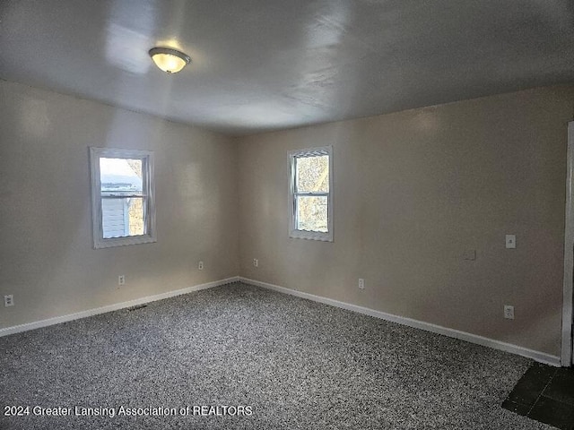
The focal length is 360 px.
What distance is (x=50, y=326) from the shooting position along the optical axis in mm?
3996

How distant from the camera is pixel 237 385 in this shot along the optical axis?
8.91ft

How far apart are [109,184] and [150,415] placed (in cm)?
312

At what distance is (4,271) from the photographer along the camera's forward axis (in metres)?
3.77

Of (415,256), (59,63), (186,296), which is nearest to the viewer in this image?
(59,63)

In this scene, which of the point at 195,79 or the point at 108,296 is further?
the point at 108,296

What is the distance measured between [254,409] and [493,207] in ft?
8.67

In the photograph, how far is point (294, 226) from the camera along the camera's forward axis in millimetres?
5172

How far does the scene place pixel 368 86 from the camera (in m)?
3.23

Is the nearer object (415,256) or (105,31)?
(105,31)

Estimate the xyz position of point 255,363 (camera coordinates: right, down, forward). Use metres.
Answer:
(-0.27, 1.26, 3.08)

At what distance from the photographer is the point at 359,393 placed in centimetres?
258

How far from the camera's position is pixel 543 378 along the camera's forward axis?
9.13 feet

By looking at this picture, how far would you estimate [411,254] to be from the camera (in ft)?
12.8

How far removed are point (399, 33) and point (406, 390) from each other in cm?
242

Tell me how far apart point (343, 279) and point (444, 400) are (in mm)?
2170

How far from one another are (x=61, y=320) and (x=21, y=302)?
0.45 m

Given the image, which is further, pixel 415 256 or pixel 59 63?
pixel 415 256

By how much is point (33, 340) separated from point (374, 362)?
3.28 meters

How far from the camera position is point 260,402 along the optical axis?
249 centimetres

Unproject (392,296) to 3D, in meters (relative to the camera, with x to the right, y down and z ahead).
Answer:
(1.19, 0.92, 4.10)

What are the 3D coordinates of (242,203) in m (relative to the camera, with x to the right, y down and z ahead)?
(-0.72, -0.18, 5.88)

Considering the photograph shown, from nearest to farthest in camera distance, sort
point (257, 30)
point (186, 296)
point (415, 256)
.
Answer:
point (257, 30), point (415, 256), point (186, 296)
